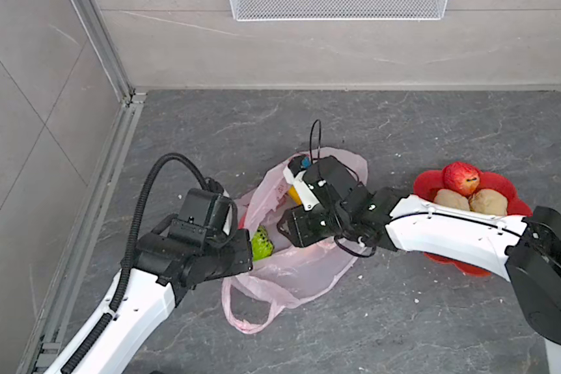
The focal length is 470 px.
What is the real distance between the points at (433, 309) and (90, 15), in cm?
94.9
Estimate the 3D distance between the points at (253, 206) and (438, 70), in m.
0.634
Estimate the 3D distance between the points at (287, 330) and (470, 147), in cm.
58.1
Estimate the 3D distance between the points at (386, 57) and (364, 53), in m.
0.061
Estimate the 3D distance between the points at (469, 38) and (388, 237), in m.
0.673
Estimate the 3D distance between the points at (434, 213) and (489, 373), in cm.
39.4
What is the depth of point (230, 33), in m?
1.145
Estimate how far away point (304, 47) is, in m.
1.173
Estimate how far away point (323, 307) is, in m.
0.874
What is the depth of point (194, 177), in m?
0.710
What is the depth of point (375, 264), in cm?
93.1
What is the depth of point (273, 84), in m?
1.266
